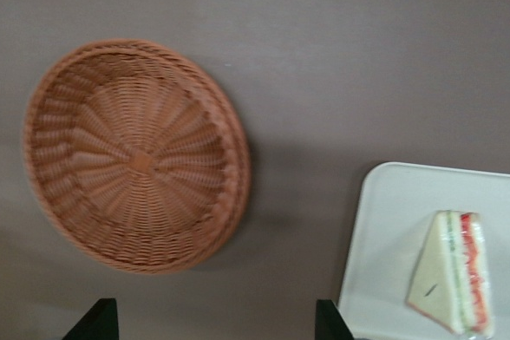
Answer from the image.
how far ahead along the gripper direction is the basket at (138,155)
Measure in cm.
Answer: ~29.8 cm
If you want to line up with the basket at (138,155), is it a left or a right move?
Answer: Left
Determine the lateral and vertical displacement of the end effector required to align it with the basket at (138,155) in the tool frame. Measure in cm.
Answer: Left: 12.7 cm; up: 5.7 cm
